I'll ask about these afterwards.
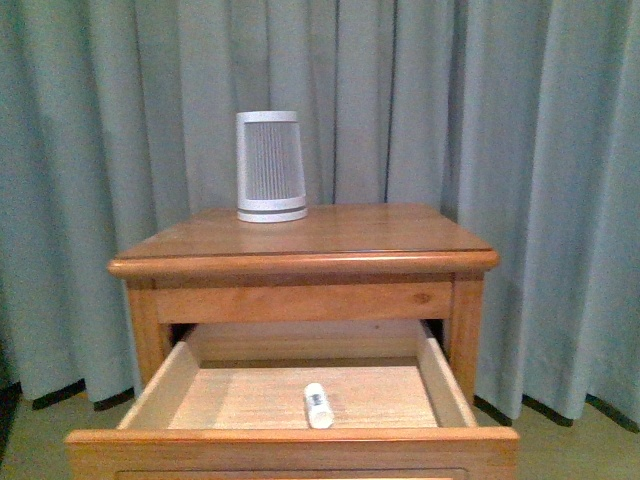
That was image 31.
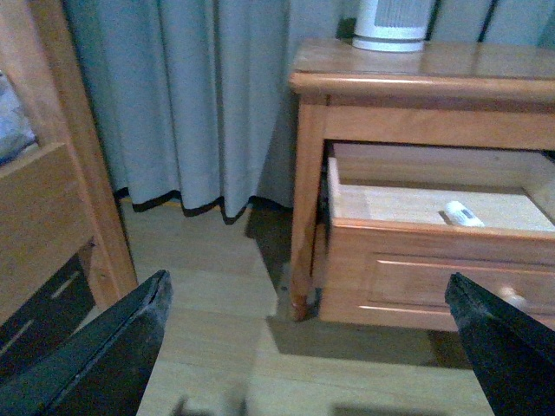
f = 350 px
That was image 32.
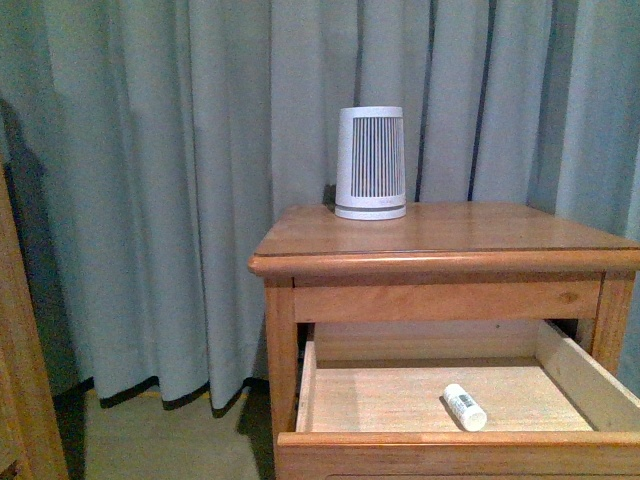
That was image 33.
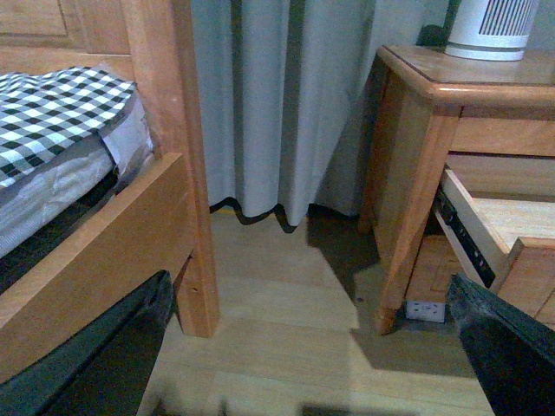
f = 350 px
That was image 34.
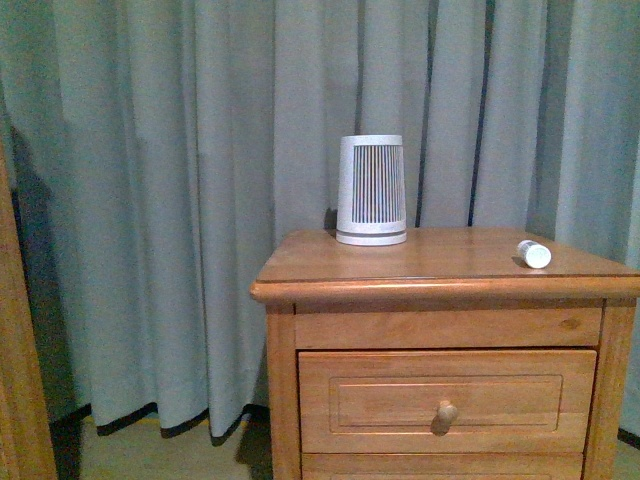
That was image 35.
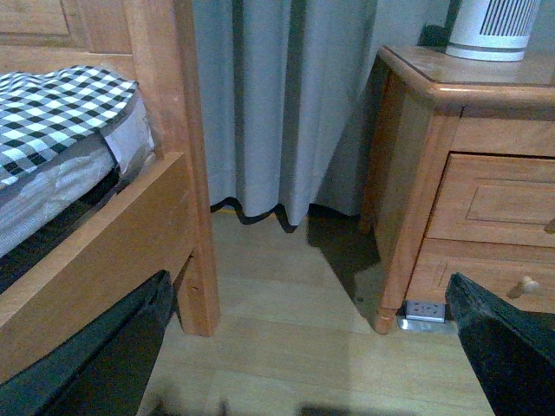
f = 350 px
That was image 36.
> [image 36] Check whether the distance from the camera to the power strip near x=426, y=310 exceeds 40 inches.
No.
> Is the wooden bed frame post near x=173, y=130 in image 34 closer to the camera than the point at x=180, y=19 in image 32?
Yes.
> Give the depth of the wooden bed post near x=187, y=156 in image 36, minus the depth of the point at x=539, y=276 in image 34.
6.3 inches.
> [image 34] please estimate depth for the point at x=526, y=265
12.2 inches.
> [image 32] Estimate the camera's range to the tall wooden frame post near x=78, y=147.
19.8 inches.
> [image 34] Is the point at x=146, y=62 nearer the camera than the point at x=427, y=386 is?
Yes.
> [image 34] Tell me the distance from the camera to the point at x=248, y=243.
37.3 inches.
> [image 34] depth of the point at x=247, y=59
30.2 inches.
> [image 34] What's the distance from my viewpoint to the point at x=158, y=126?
17.7 inches.
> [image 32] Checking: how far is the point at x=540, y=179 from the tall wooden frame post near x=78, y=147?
26.6 inches.
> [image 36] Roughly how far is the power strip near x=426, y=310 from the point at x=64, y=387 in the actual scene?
29.0 inches.
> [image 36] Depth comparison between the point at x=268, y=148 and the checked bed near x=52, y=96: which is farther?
The point at x=268, y=148.
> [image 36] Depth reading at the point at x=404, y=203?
21.1 inches.
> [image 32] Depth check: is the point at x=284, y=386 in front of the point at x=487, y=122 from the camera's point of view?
No.
